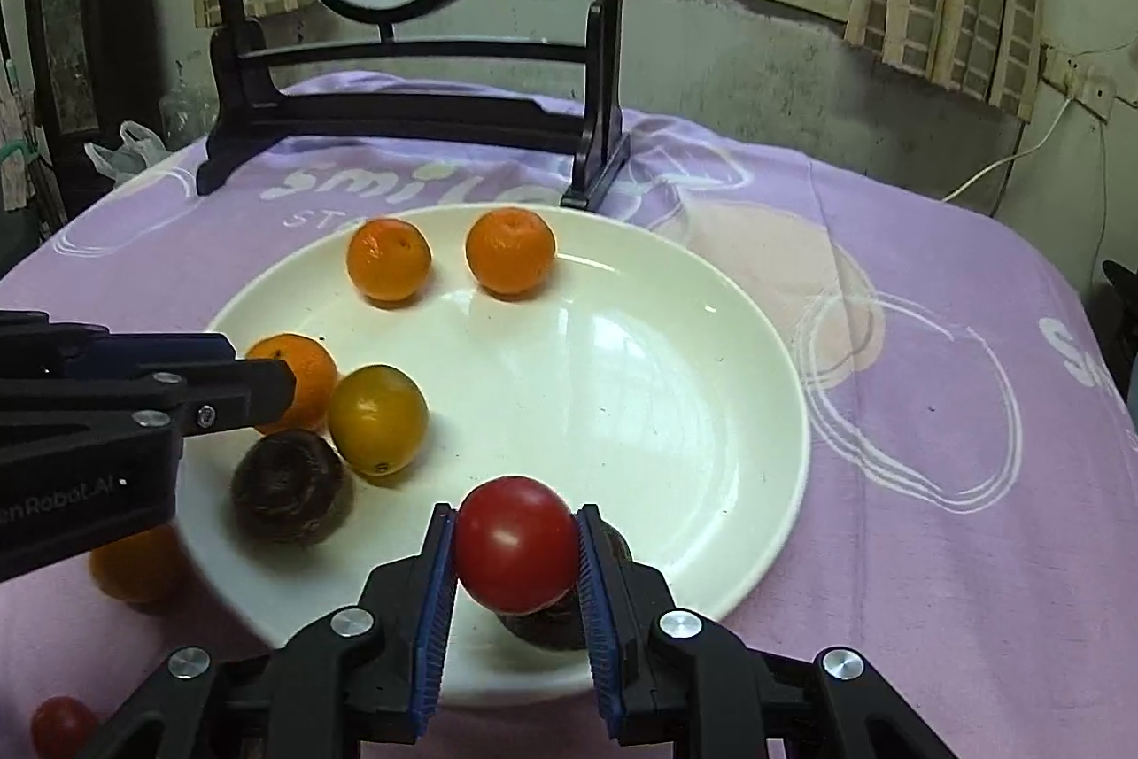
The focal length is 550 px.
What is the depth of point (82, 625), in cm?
15.2
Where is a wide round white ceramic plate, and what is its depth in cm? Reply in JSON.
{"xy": [639, 384], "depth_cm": 23.7}
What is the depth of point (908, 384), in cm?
22.9
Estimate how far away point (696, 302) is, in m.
0.255
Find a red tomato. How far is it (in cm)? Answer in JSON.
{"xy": [516, 537], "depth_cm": 10.6}
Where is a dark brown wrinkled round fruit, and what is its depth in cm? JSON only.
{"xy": [290, 489], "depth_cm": 17.1}
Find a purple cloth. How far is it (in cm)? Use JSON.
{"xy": [949, 313], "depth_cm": 26.4}
